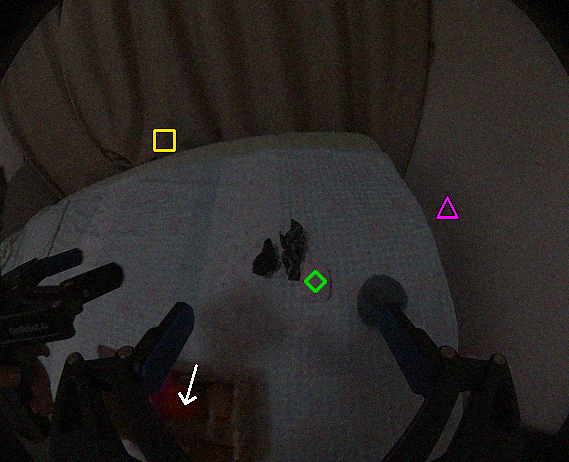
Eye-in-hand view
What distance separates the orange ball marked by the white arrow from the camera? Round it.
approx. 25 centimetres
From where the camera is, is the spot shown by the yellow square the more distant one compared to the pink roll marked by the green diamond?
yes
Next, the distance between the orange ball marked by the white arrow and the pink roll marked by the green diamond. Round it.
approx. 32 centimetres
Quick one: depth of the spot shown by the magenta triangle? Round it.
approx. 52 centimetres
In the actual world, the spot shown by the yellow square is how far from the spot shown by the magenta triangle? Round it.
approx. 106 centimetres
